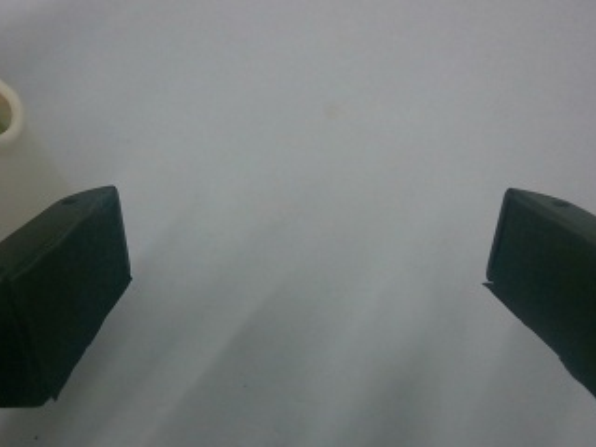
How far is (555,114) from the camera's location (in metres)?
0.17

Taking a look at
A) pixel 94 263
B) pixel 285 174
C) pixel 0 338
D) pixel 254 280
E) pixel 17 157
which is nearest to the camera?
pixel 0 338

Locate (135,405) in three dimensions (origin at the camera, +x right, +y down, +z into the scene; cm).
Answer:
(-4.6, 5.1, 11.2)

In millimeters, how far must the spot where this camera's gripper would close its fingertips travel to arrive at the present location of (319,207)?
42

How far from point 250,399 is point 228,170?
0.283ft

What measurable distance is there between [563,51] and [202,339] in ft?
0.68

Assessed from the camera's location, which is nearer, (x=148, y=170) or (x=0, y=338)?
(x=0, y=338)

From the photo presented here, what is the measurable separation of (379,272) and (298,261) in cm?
2.7

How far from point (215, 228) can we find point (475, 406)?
0.10 meters

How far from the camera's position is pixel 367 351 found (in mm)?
120

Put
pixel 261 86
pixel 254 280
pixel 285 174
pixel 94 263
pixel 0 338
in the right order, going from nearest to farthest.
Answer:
pixel 0 338 < pixel 94 263 < pixel 254 280 < pixel 285 174 < pixel 261 86

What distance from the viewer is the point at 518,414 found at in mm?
110

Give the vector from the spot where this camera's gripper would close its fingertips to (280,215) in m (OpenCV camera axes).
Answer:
(-0.007, 0.001, 0.040)

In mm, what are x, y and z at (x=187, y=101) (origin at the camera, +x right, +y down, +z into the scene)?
(-51, -56, 184)

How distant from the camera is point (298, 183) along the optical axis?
0.510 ft

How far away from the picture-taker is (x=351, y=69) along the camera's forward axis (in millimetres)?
193

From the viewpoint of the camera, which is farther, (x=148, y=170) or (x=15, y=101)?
(x=148, y=170)

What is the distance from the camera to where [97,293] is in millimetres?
81

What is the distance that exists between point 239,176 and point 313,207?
0.03 meters

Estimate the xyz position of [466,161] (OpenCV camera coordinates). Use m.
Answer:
(0.065, -0.024, 0.159)

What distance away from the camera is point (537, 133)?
0.17 m

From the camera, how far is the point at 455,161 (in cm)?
16.0

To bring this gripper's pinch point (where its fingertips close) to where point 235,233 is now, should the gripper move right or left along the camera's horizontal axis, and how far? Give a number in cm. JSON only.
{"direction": "left", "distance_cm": 2.3}

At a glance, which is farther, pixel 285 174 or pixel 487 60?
pixel 487 60

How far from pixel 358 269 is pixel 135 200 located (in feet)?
0.29

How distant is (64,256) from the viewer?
70 millimetres

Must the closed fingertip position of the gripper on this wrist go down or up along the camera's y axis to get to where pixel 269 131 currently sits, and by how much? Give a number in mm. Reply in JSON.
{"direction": "up", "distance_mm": 35}
